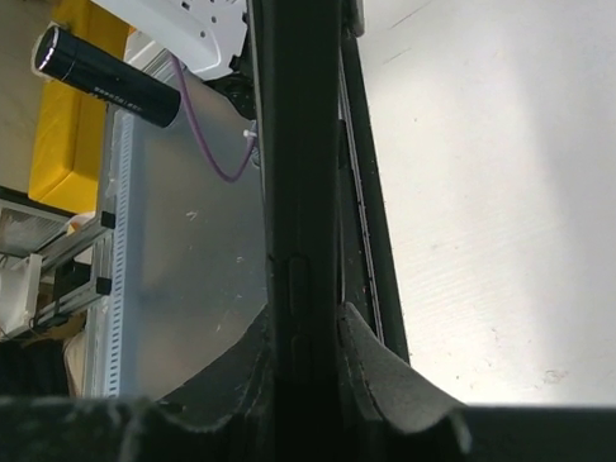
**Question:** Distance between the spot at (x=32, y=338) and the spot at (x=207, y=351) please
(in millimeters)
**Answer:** 577

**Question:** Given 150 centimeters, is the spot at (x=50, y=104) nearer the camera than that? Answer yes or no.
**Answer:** no

